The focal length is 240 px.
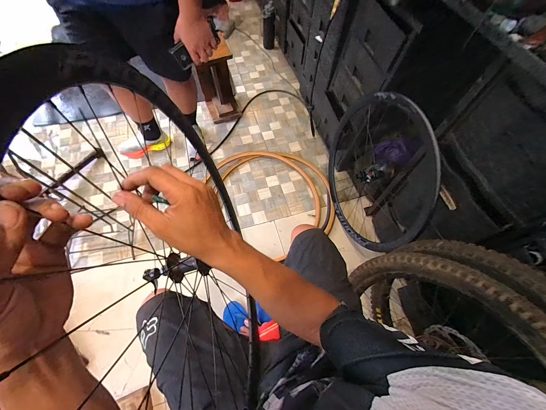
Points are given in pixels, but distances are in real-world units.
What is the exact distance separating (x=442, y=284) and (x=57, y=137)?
1.997 meters

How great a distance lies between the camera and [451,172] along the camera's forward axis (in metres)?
0.701

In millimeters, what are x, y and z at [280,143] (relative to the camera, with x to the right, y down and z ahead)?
(46, -375, 1493)

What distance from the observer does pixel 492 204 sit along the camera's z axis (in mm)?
611

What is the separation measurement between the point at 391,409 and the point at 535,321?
19.19 inches

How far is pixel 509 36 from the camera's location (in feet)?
1.734

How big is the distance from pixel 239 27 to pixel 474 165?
216.2cm

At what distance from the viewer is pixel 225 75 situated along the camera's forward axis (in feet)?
4.679

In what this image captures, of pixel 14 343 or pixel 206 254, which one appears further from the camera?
pixel 206 254

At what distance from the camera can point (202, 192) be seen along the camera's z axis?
0.944ft

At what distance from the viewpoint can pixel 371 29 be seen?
92.2cm

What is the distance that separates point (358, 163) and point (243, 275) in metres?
0.917

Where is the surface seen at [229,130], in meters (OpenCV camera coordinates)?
(-0.270, -0.458, 1.503)

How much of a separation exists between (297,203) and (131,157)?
0.953 metres

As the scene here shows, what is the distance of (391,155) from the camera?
1.093 meters

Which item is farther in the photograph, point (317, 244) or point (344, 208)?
point (344, 208)

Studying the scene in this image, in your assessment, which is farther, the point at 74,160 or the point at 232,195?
the point at 74,160

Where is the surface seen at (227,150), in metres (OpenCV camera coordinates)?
(-0.276, -0.328, 1.463)

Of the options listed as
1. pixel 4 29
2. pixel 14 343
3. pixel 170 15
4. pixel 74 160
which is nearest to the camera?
pixel 14 343

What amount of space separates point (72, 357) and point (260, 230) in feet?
3.307

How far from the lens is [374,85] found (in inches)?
38.07

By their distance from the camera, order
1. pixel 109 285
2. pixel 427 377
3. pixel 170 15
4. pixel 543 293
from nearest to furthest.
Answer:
pixel 427 377, pixel 543 293, pixel 170 15, pixel 109 285

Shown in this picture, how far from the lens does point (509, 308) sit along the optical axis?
50.8 centimetres
